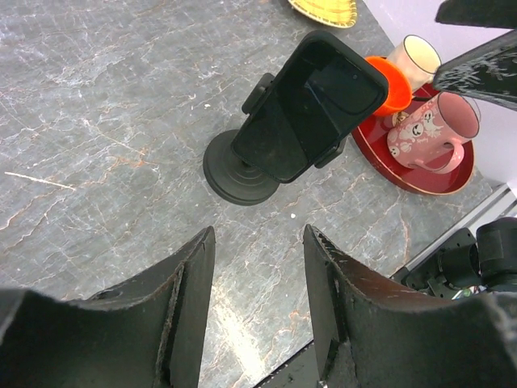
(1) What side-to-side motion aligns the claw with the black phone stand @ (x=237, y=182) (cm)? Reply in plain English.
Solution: The lateral shift required before the jaws line up with the black phone stand @ (x=237, y=182) is 3.1 cm left.
